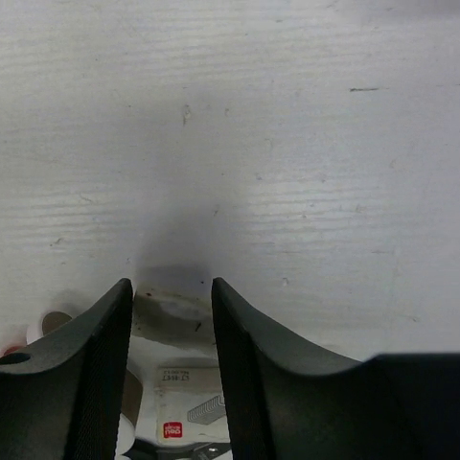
[INFO] the white eraser at column 170, row 314 distance from lens: 14.9 centimetres
